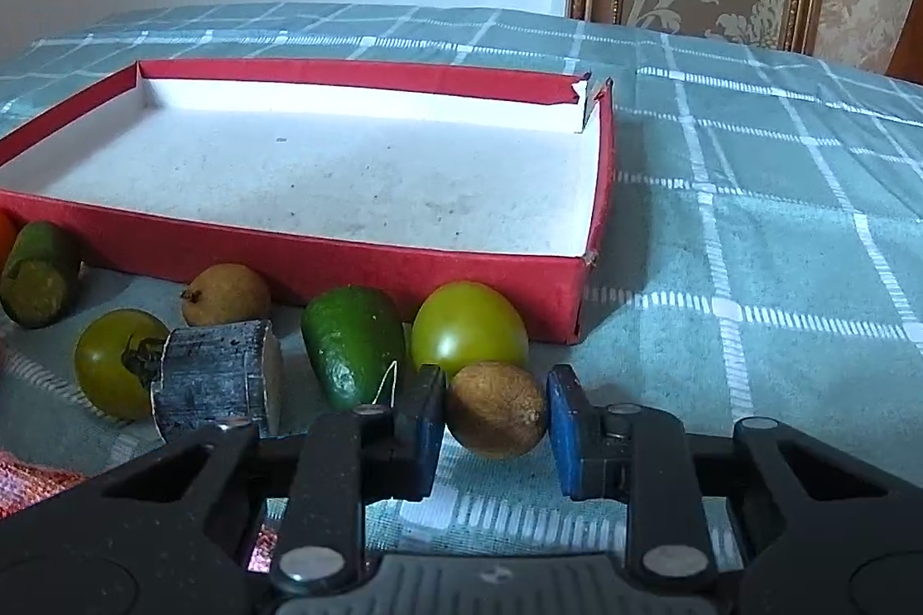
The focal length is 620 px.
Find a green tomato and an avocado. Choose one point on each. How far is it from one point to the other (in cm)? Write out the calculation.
Green tomato: at (466, 322), depth ≈ 17.1 cm
Avocado: at (351, 325), depth ≈ 16.8 cm
Difference in the image plane ≈ 3.2 cm
Depth difference = 17.1 − 16.8 = 0.3 cm
Distance = √(difference in the image plane² + depth difference²) = √(3.2² + 0.3²) = 3.2 cm
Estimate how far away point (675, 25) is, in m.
0.857
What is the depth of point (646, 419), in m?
0.091
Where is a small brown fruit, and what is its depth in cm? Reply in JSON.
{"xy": [227, 292], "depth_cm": 18.4}
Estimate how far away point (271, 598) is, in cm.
5.2
